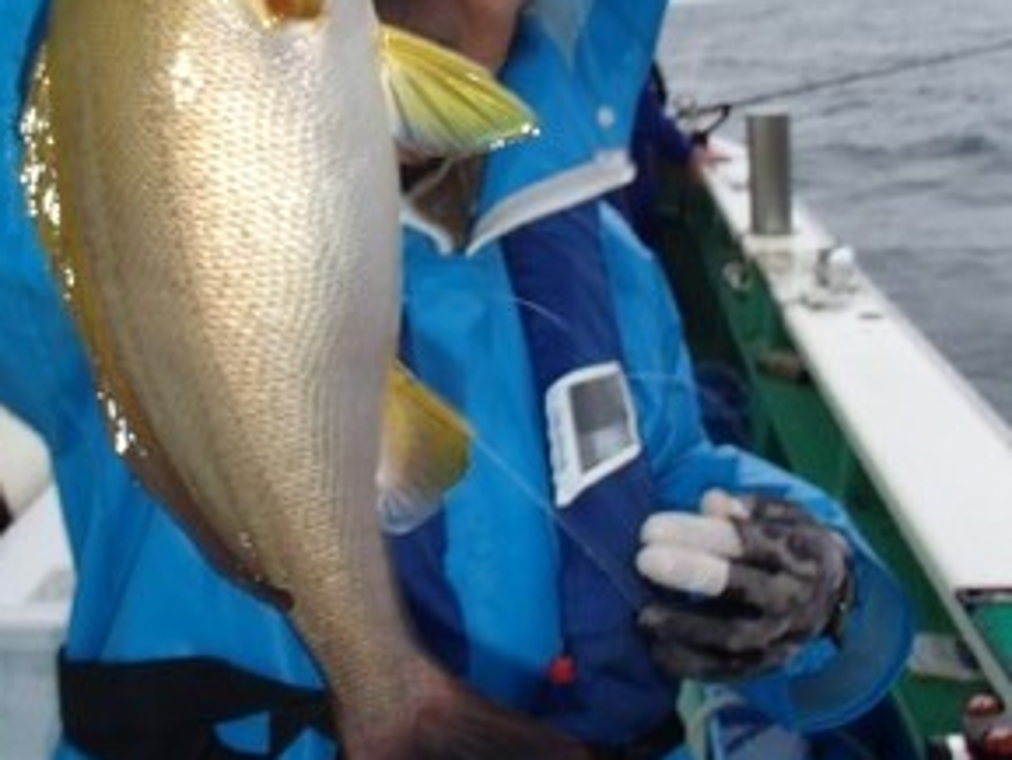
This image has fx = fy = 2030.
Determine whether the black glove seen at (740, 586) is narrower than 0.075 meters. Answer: No
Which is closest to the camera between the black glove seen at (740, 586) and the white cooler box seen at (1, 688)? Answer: That's the black glove.
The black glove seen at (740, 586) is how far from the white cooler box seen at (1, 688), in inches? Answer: ~29.5 inches
